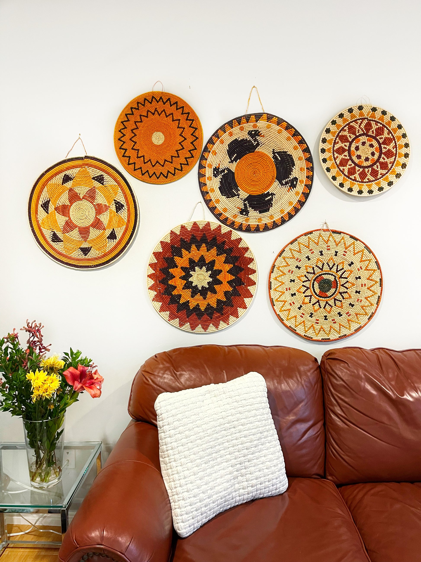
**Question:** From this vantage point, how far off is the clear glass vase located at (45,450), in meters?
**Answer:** 1.495 meters.

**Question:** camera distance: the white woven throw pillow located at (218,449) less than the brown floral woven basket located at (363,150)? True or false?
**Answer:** True.

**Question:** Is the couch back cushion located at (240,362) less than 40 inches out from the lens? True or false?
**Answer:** False.

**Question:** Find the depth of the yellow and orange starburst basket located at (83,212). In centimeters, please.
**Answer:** 175.0 centimeters.

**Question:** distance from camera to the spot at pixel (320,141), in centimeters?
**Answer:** 173.1 centimeters.

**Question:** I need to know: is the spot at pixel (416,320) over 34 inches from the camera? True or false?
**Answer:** True.

